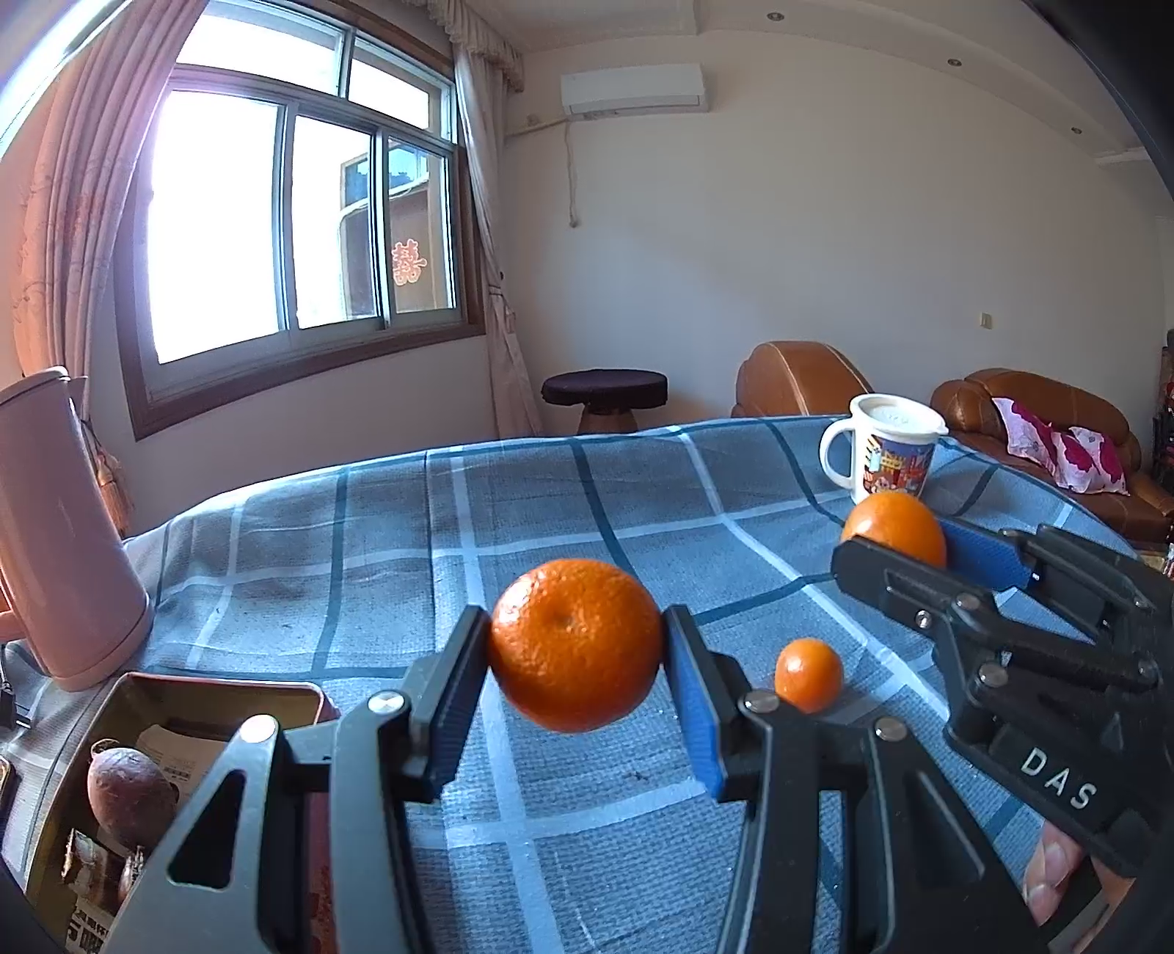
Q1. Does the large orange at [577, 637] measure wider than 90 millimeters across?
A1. nope

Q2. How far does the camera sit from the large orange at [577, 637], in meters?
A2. The large orange at [577, 637] sits about 0.101 meters away.

